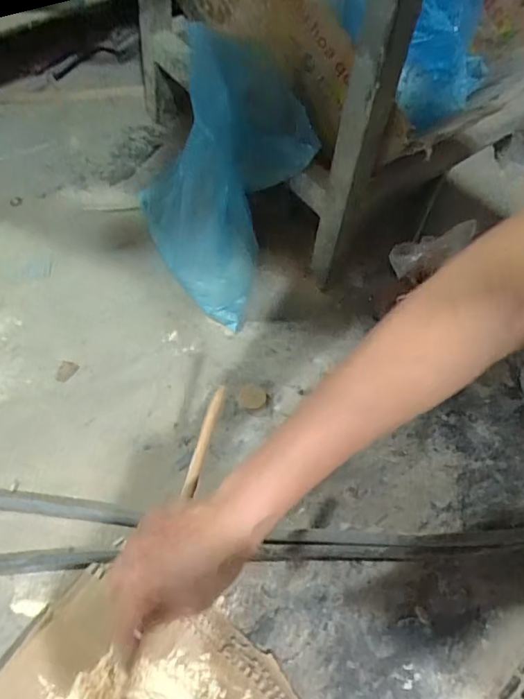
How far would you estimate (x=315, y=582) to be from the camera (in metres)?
0.465

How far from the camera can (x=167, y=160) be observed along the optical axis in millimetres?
696

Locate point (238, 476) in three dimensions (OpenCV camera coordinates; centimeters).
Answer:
(-1.6, 8.5, 34.1)

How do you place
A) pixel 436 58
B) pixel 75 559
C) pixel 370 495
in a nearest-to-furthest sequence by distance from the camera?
pixel 75 559
pixel 370 495
pixel 436 58

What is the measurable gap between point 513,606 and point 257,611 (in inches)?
9.13

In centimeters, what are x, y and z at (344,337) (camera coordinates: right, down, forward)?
(9.7, -1.4, 59.1)

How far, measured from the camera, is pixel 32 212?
25.01 inches

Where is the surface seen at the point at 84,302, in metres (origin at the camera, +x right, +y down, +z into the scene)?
(-0.204, -0.054, 0.585)

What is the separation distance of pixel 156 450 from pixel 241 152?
1.029ft

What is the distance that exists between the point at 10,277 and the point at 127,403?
8.48 inches

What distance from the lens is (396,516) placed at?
1.621ft

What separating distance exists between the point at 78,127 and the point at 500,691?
2.564 feet

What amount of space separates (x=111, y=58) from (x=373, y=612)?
2.615ft

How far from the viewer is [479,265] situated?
29.1cm

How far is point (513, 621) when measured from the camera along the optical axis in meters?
0.454

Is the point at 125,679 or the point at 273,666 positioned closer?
the point at 125,679

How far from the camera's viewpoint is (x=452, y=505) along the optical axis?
1.655ft

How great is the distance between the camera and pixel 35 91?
72.9cm

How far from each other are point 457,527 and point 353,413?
26.8cm

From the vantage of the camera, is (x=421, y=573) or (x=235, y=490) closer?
(x=235, y=490)

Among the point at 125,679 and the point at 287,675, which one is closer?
the point at 125,679

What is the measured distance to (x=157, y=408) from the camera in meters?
0.531

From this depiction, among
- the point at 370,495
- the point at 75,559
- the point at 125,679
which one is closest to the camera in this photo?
the point at 125,679
